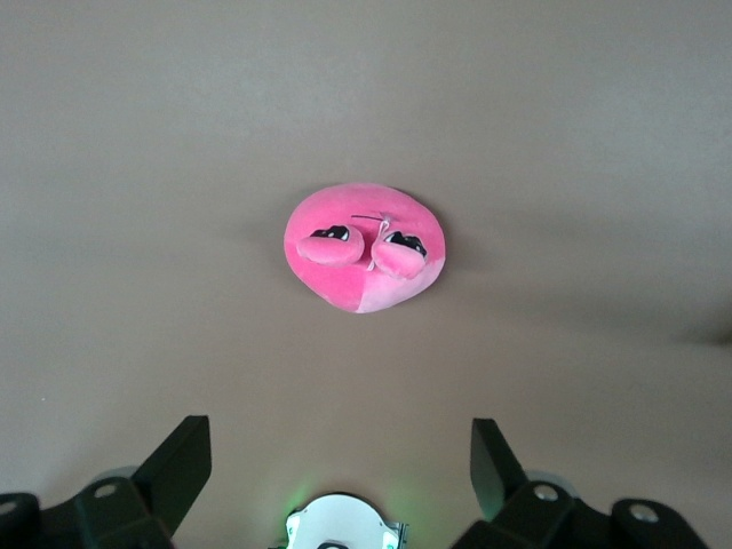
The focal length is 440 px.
Shift the hand to face the small plush: how much over and up or down in cm? Number only. Use signs: + is right and down. [0.5, -7.1]
how far ahead along the gripper direction is the small plush
(Unit: cm) Number only. 28.8
